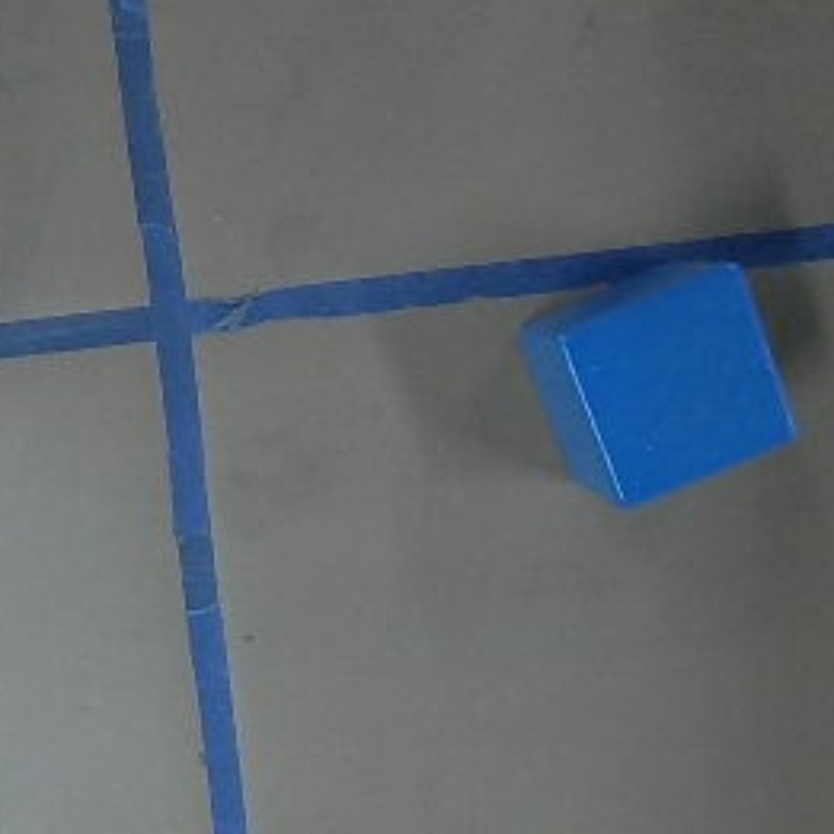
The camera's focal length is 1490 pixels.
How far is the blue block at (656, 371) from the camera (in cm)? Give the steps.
Actual size ≈ 5.2 cm
Opposite edges: (624, 288), (698, 478)
Size in the image = √((698 − 624)² + (478 − 288)²) = 204 px
Distance = focal length × actual size ÷ size in the image = 1490 × 5.2 ÷ 204 = 38.0 cm
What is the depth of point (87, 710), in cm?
44.1
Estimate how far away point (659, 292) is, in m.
0.376
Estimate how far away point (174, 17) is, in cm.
40.3
